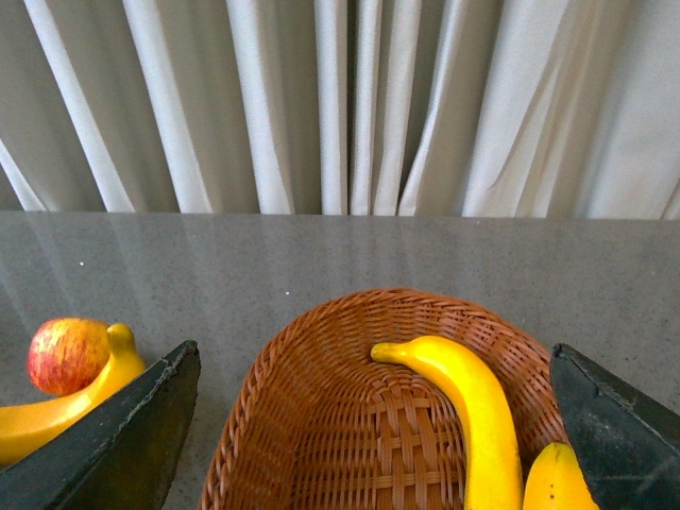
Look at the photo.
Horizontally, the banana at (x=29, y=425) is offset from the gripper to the left.
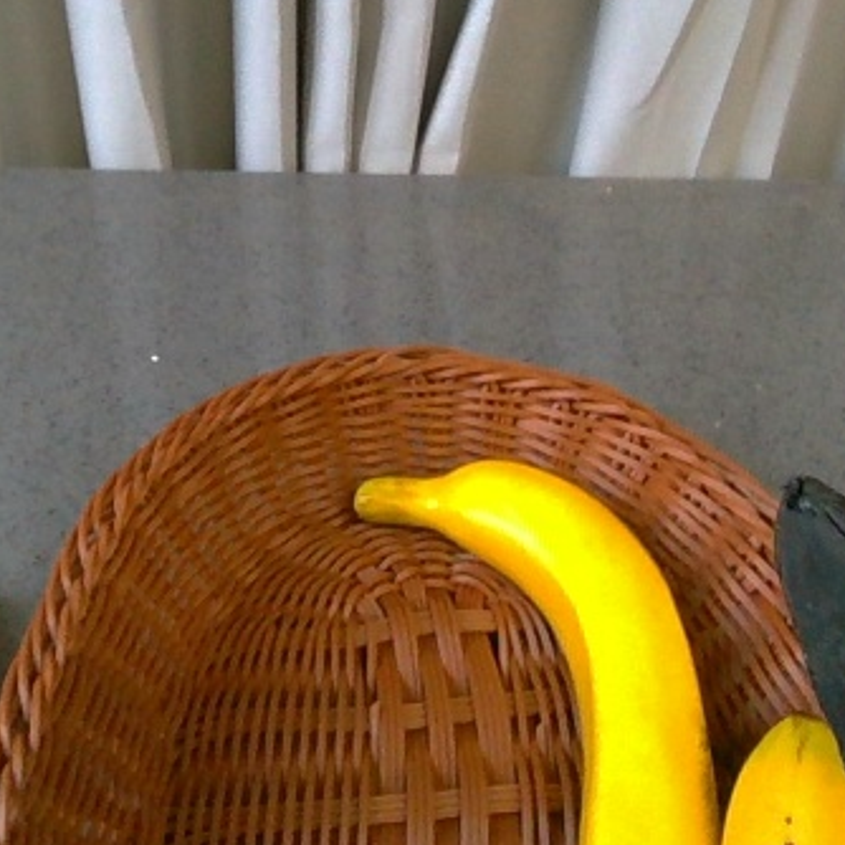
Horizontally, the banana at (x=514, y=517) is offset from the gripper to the right.
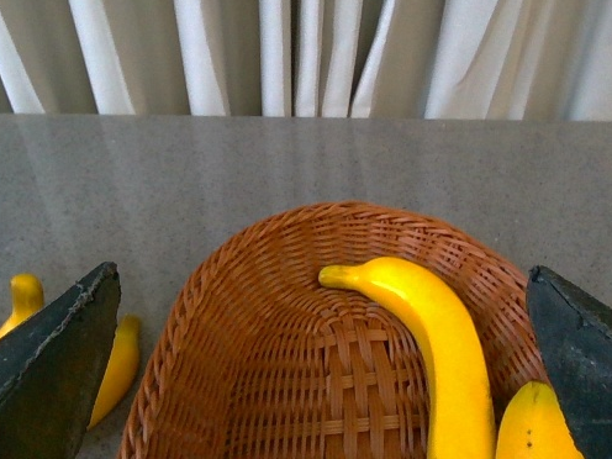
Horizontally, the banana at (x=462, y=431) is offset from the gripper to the right.
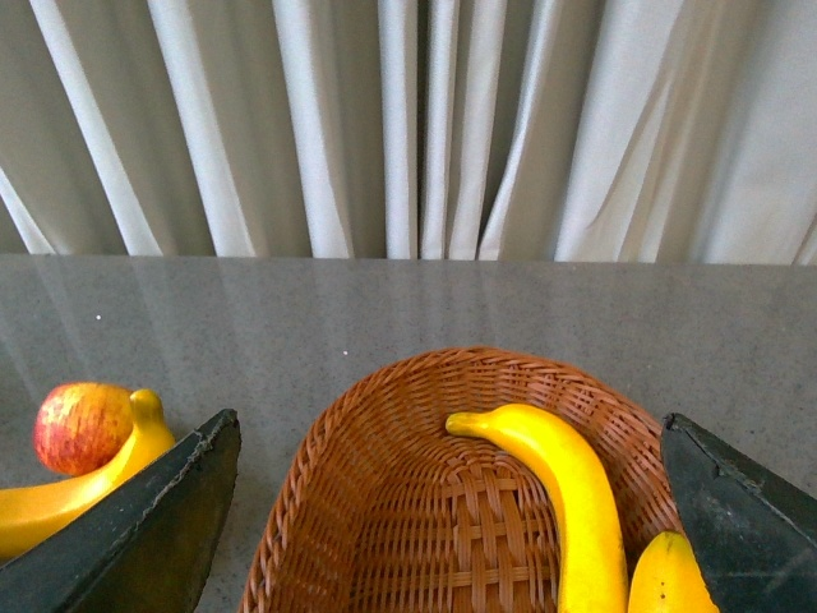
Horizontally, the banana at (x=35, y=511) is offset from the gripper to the left.
